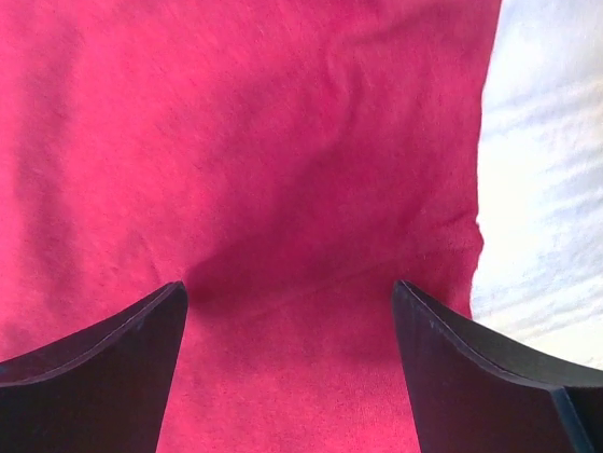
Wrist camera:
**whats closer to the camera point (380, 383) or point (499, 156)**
point (499, 156)

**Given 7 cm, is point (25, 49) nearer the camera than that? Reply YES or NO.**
NO

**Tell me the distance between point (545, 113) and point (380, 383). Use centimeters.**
11.2 cm

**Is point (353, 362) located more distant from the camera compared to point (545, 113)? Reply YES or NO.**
YES

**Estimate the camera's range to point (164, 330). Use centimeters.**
12.6 cm

